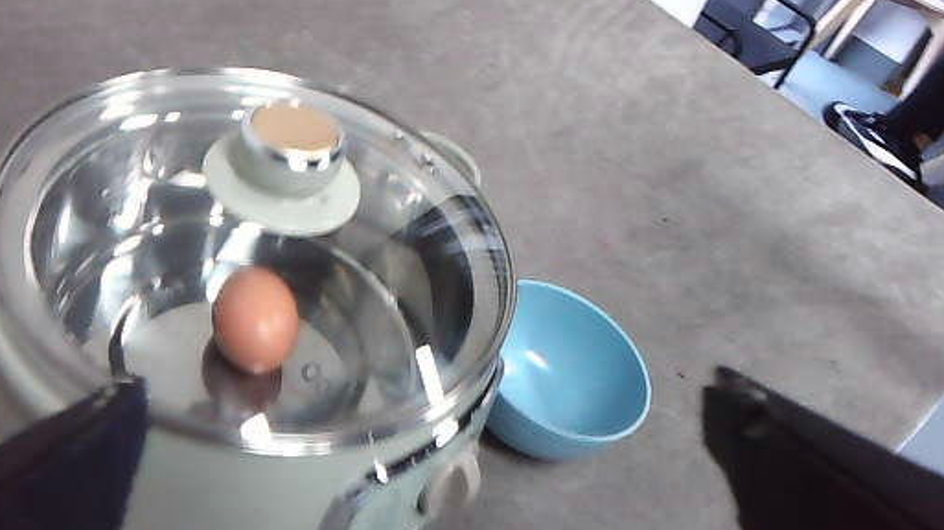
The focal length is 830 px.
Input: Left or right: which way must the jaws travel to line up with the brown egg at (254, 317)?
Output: left
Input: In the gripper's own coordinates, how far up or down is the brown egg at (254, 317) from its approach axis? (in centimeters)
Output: 11.3 cm down
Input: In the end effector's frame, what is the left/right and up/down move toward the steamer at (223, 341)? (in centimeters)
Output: 10.2 cm to the left, 12.5 cm down
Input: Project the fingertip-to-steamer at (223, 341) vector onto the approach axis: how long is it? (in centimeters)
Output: 25.3 cm
